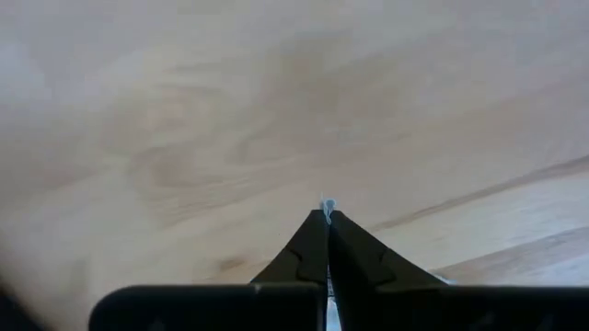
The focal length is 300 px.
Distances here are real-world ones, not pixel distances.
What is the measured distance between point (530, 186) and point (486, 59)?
7.6cm

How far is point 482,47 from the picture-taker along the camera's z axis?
136 millimetres

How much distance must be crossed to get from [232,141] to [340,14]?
0.266 ft

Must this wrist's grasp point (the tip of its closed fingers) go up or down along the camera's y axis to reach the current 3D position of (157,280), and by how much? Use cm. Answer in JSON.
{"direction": "down", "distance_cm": 5.6}

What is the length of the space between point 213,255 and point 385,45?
0.155m

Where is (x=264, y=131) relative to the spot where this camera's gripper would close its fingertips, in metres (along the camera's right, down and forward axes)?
(-0.027, -0.038, 0.046)

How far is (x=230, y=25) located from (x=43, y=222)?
6.62 inches

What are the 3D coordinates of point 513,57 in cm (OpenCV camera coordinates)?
(10.1, -5.2, 13.7)

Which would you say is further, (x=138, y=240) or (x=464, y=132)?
(x=138, y=240)

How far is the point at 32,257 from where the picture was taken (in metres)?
0.195

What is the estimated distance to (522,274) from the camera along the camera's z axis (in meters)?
0.185

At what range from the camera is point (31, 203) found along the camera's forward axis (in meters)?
0.179

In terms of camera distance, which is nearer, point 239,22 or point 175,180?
point 239,22

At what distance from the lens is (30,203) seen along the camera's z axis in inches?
7.04

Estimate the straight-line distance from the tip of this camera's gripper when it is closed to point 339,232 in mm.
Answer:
25

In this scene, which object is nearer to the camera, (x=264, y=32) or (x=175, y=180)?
(x=264, y=32)

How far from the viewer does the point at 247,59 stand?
5.61 inches

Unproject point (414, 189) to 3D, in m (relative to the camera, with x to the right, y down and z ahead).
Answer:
(0.065, 0.012, 0.165)

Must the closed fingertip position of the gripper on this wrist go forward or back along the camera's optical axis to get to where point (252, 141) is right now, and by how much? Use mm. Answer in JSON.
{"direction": "forward", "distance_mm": 49}

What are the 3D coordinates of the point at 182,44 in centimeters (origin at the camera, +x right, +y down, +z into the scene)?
(-5.4, -5.9, 14.1)

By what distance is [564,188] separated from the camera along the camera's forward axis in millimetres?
162

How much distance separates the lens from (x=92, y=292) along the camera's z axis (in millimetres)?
205

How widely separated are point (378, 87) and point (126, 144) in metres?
0.137

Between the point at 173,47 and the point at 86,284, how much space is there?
0.173m

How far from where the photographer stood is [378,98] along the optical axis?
0.483 feet
